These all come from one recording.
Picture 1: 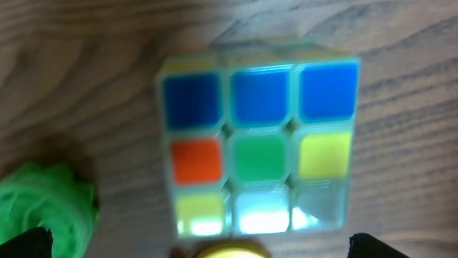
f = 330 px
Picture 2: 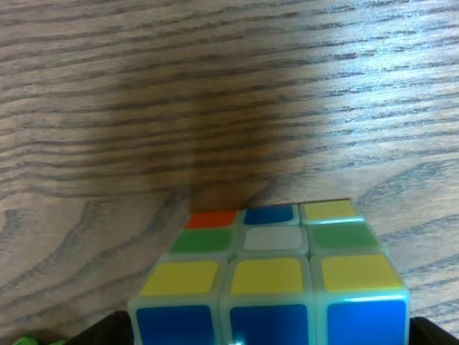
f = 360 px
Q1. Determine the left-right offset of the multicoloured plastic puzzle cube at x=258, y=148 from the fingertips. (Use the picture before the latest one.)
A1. right 1.7 cm

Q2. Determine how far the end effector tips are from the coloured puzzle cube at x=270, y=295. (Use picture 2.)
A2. 3.0 cm

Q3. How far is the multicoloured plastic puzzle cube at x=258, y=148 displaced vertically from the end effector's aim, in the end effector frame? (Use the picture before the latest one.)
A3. up 2.6 cm

